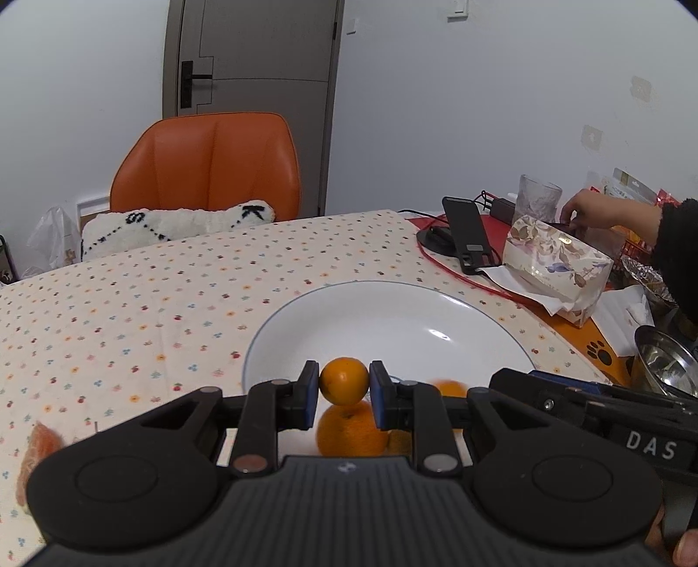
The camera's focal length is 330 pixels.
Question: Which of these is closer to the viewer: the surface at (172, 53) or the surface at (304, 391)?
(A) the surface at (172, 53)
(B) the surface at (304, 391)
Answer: (B) the surface at (304, 391)

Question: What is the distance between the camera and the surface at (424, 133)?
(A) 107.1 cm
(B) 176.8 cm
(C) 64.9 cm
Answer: (A) 107.1 cm

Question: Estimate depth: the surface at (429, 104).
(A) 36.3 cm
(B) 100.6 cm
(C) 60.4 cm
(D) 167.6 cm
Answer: (B) 100.6 cm

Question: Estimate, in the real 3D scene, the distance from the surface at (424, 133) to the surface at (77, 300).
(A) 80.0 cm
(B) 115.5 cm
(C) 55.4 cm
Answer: (B) 115.5 cm

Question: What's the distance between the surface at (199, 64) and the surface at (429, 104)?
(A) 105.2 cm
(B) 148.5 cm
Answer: (A) 105.2 cm

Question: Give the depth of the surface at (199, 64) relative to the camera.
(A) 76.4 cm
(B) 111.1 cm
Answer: (B) 111.1 cm

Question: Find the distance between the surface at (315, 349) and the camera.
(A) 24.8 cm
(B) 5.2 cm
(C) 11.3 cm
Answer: (A) 24.8 cm

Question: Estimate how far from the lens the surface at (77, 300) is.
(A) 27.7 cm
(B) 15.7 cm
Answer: (A) 27.7 cm

